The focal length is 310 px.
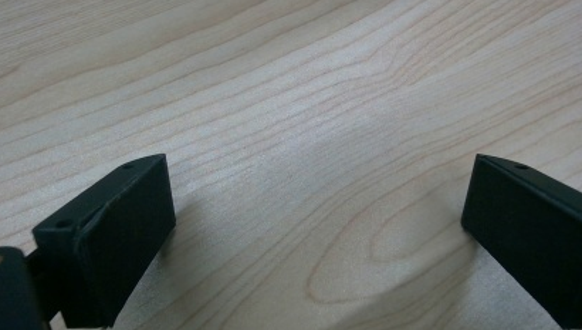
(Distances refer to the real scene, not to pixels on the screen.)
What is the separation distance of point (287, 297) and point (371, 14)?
12.3 centimetres

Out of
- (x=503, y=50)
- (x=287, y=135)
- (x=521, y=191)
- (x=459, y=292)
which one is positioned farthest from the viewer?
(x=503, y=50)

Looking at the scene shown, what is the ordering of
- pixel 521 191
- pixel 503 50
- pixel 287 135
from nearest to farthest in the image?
1. pixel 521 191
2. pixel 287 135
3. pixel 503 50

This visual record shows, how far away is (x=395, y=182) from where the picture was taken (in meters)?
0.104

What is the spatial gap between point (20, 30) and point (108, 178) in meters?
0.109

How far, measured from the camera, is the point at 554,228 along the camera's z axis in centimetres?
6.2

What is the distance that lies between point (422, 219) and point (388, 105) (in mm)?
44

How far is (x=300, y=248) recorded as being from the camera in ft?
0.309

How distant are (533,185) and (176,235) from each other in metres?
0.095

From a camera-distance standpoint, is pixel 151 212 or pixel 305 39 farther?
pixel 305 39

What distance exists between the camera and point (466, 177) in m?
0.106

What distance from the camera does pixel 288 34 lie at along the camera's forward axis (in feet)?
0.431

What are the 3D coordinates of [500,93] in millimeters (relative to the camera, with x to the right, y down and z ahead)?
(84, -29, 122)

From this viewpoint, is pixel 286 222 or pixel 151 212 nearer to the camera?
pixel 151 212

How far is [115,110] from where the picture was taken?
0.113 m

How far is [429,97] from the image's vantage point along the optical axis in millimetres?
120

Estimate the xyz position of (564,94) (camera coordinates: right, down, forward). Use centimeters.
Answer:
(11.0, -2.8, 12.2)

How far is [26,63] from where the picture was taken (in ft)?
0.395

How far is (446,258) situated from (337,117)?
59 millimetres

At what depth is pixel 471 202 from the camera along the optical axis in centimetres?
8.5

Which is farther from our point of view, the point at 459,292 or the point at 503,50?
the point at 503,50

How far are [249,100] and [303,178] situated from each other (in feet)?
0.123

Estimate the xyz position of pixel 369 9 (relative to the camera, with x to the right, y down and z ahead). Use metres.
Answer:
(0.036, -0.071, 0.140)
